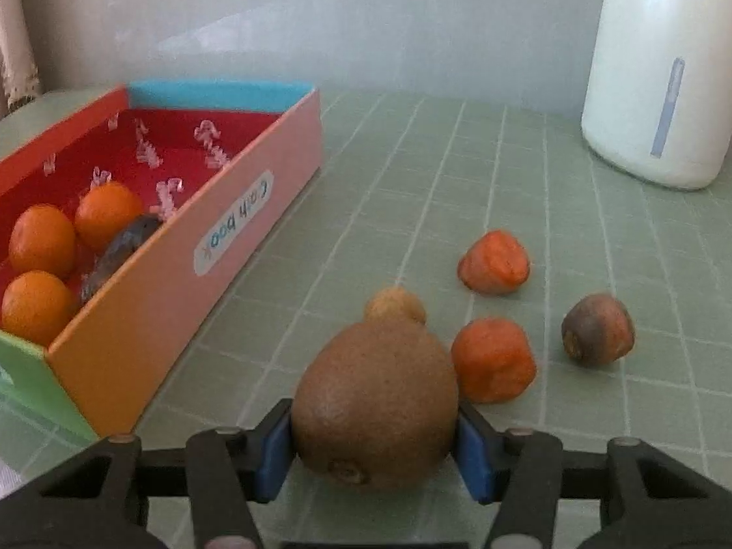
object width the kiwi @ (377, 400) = 0.042 metres.
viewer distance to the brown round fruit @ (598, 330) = 0.182 metres.
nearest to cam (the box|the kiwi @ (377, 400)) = The kiwi.
